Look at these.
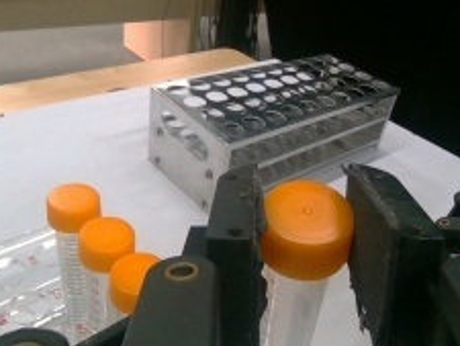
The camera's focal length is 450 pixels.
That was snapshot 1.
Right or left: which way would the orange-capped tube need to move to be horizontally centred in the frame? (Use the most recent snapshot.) left
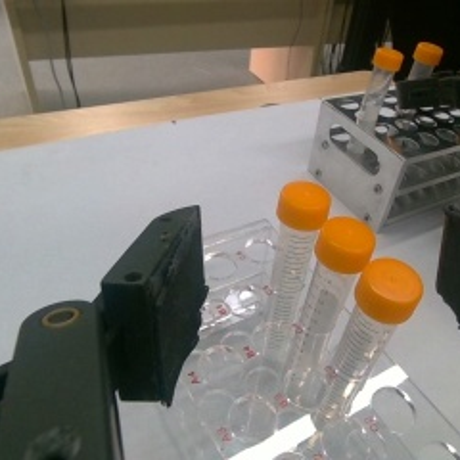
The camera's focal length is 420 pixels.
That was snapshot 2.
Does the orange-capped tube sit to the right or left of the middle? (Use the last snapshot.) right
